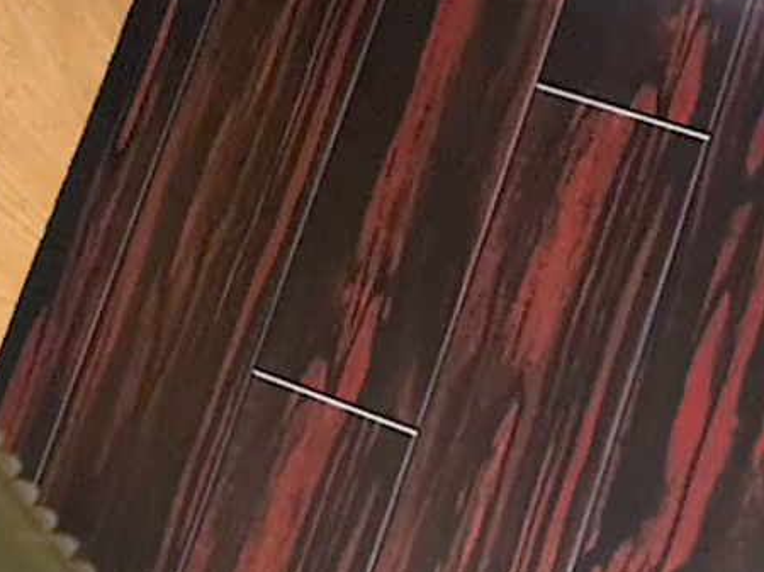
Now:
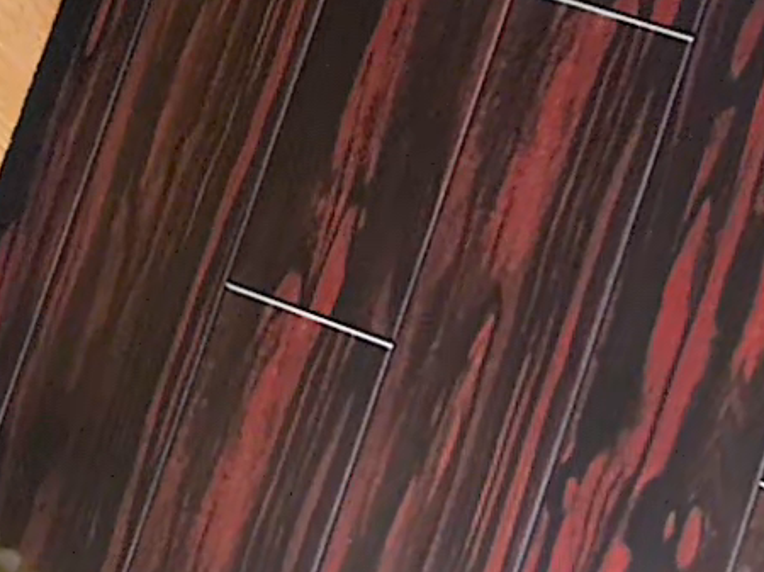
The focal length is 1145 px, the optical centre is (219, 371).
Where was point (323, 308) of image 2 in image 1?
[348, 395]
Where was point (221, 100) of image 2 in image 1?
[249, 193]
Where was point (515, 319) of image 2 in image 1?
[538, 408]
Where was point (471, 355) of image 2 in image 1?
[494, 443]
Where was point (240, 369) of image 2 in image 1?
[266, 454]
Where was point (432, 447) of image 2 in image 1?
[457, 534]
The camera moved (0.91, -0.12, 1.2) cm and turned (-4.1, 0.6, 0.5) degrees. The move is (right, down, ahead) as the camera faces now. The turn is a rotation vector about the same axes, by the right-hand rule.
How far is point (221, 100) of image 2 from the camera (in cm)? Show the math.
Match in image 1: (249, 193)
Lens distortion: small, but non-square pixels can throw off triangulation
Depth ≈ 73.5 cm
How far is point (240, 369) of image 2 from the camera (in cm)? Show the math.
Match in image 1: (266, 454)
Lens distortion: small
Without the rotation = (266, 454) rotated by (4.1, -0.6, -0.5) degrees = (254, 372)
Disparity in x = 254 - 240 = 14 px
Pixels from centre = 254 - 219 = 35 px
Depth = (focal length × move right - pixels from centre × move ahead) / disparity = (1145 × 0.91 - 35 × 1.2) / 14 = (1041.95 - 42) / 14 = 999.95 / 14 = 71.4 cm
